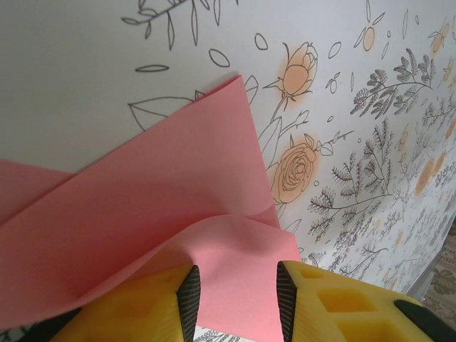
**by how far is the layered paper at pixel <178, 192> above or below the gripper axis in the wrist cam image
Tell me briefly.**
A correction of 33 millimetres up.

**My fingers vs the layered paper at pixel <178, 192>: how far apart, left to right? Tell me briefly.**
Should be 16 millimetres left.

